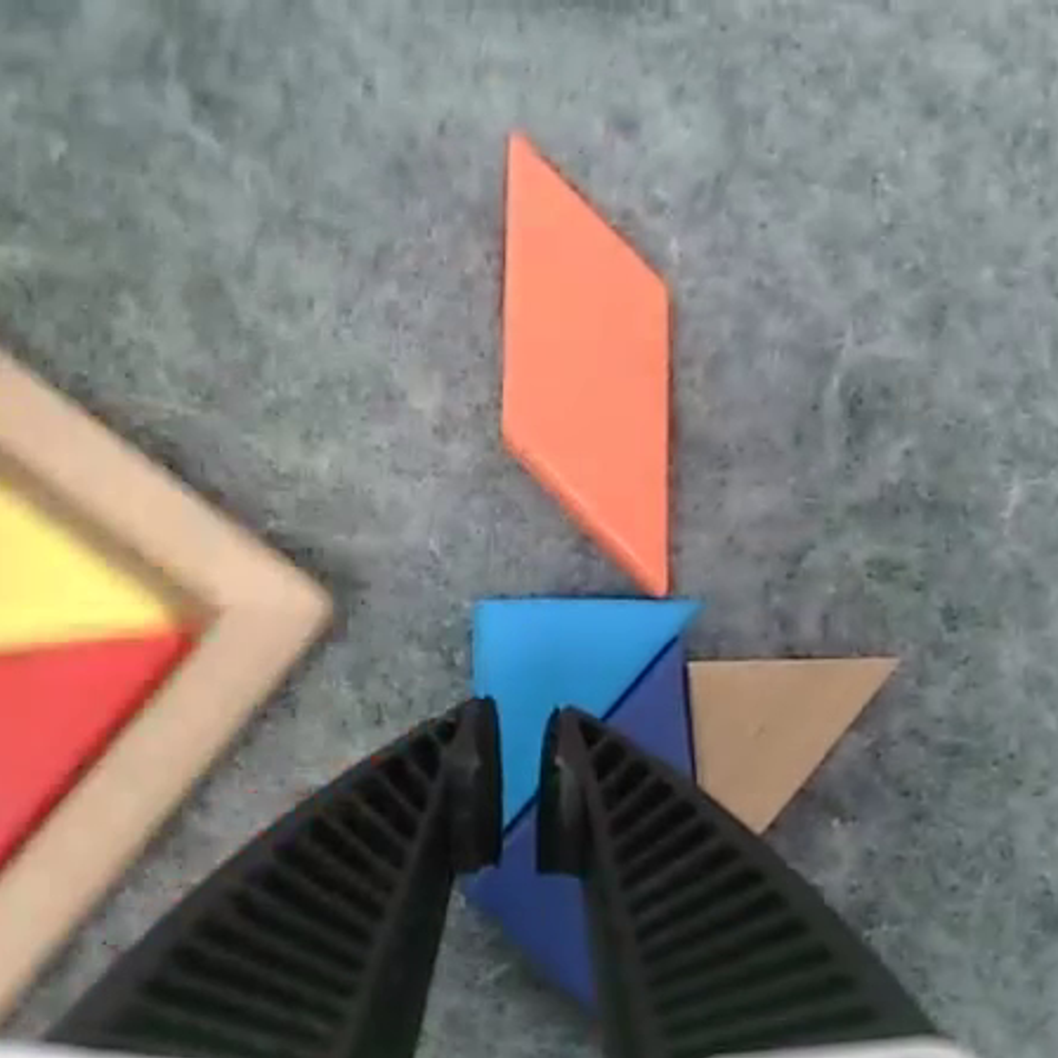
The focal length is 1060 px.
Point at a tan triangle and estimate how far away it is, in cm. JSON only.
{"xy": [766, 719], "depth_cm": 16.1}
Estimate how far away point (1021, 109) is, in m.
0.197
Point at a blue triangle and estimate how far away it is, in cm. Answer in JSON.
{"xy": [546, 650], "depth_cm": 15.6}
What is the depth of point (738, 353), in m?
0.177
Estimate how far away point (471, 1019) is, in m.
0.151
